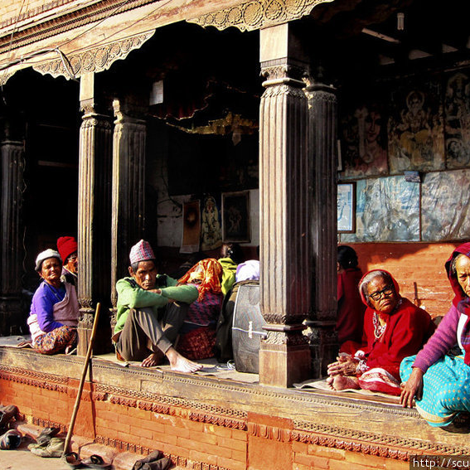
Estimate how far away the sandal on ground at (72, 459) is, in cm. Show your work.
Edges: (67, 452), (79, 468)
Real size ≈ 20.2 cm
Size in pixels = √((79 − 67)² + (468 − 452)²) = 20 px
Focal length ≈ 650 px
Depth = focal length × real size / size in pixels = 650 × 20.2 / 20 = 656.5 cm
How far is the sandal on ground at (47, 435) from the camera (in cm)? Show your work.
Edges: (36, 439), (59, 428)
Real size ≈ 29.8 cm
Size in pixels = √((59 − 36)² + (439 − 428)²) = 25 px
Depth = focal length × real size / size in pixels = 650 × 29.8 / 25 = 774.8 cm
